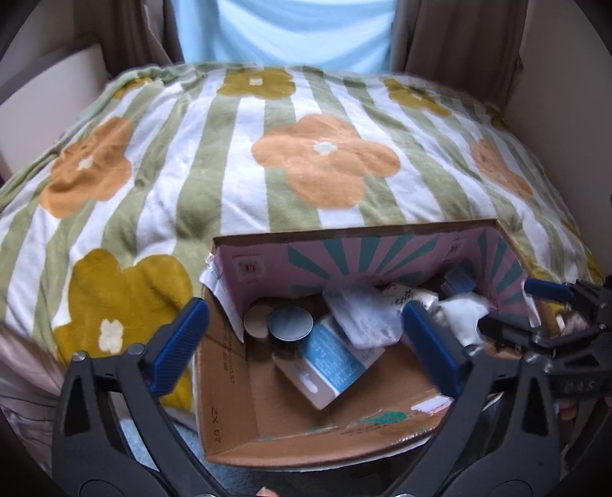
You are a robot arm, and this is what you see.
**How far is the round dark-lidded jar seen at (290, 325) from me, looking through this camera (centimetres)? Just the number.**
18.5

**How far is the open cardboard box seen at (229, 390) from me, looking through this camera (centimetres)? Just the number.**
14.0

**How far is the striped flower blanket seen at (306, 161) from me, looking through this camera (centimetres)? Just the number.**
40.5

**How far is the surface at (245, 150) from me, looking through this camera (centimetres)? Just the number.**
41.9

